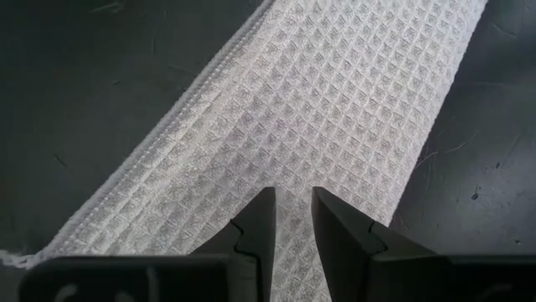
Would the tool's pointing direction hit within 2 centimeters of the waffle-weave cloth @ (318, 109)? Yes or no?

no

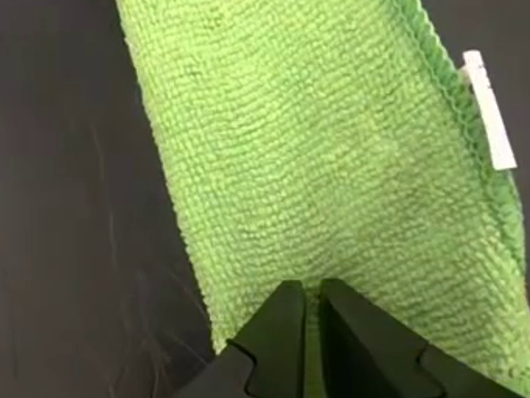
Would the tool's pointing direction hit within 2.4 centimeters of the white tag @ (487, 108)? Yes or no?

no

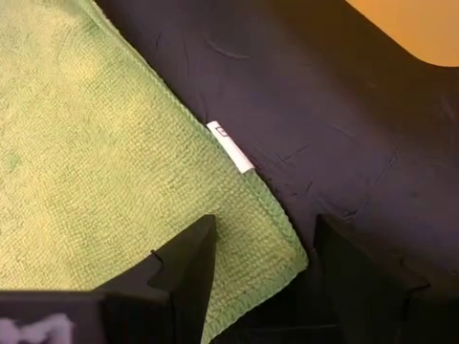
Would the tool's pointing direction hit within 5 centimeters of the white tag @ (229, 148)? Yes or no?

yes

